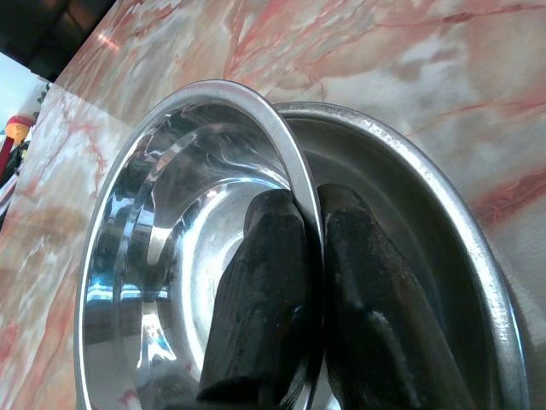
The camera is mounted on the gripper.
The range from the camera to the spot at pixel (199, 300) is 164 mm.
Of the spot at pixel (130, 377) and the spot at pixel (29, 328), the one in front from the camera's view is the spot at pixel (130, 377).
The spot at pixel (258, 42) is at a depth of 259 mm.
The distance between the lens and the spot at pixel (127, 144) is 156 mm.
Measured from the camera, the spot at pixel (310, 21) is 227 mm away.
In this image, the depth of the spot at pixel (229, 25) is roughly 304 mm.
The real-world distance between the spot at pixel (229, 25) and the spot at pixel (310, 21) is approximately 106 mm.
